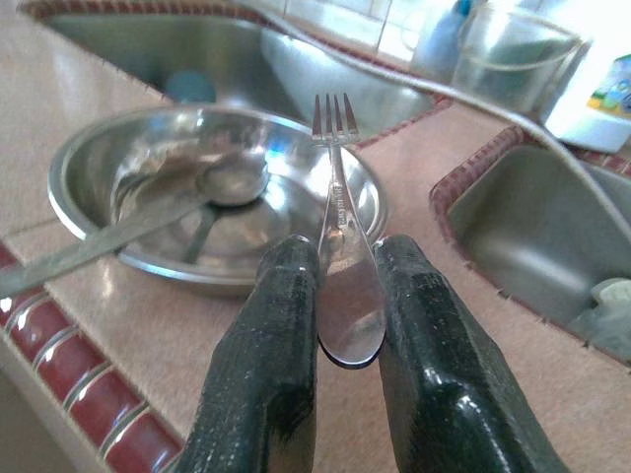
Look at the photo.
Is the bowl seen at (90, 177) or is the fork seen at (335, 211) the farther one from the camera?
That's the bowl.
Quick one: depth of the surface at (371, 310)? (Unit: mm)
Looks like 84 millimeters.
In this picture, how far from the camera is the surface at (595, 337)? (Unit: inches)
Somewhere near 14.9 inches.
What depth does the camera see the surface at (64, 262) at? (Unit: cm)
15.6 centimeters from the camera.
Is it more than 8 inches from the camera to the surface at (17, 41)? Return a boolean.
True
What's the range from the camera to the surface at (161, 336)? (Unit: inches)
It's roughly 5.6 inches from the lens.
